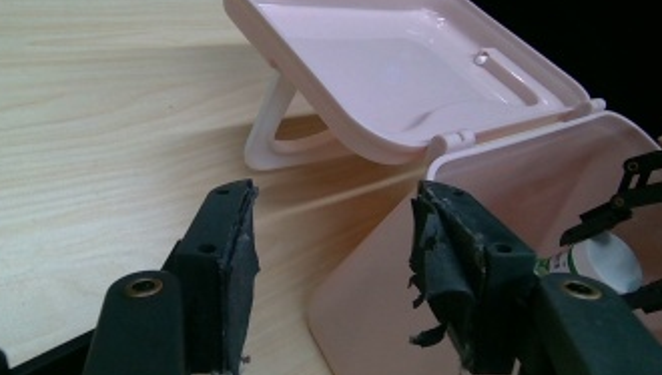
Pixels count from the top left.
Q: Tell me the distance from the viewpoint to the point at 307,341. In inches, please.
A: 9.6 in
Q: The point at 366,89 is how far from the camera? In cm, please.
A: 25.3 cm
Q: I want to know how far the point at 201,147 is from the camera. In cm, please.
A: 28.9 cm
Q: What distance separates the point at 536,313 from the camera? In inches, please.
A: 2.8 in
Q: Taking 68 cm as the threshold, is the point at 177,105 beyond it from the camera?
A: No
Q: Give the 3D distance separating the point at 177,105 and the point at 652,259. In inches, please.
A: 13.3 in
